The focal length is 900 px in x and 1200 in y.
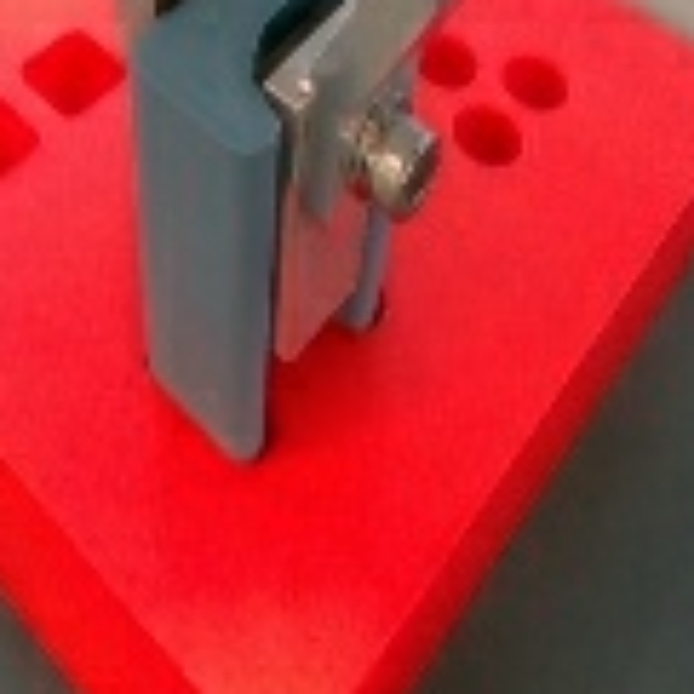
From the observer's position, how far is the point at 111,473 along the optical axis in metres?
0.14

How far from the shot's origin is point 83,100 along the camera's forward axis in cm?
20.5

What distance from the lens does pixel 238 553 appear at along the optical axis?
138 millimetres

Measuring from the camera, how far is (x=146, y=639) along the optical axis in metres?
0.13

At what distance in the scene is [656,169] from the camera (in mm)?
204

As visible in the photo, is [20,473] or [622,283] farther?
[622,283]

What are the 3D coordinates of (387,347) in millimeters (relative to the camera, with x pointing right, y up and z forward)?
(7, 0, 165)

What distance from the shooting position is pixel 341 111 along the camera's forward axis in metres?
0.12

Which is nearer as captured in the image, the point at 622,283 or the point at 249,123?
the point at 249,123

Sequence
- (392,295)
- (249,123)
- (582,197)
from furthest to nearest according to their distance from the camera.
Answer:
(582,197) → (392,295) → (249,123)

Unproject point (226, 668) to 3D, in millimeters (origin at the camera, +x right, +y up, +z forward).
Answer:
(-18, -35, 128)

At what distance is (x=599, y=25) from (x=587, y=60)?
1.2 cm

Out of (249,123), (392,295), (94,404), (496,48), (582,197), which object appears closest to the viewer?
(249,123)

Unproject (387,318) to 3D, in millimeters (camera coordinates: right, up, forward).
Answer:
(7, 4, 169)

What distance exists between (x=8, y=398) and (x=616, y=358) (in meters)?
0.14

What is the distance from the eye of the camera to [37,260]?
162 mm

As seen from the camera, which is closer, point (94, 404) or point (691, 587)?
point (94, 404)

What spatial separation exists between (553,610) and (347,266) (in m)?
0.09

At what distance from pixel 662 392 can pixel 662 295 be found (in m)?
0.02

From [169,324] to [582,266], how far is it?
0.08 meters

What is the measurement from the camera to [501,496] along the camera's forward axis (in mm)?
163

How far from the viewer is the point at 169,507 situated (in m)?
0.14

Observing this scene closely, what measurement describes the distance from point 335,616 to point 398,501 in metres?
0.02
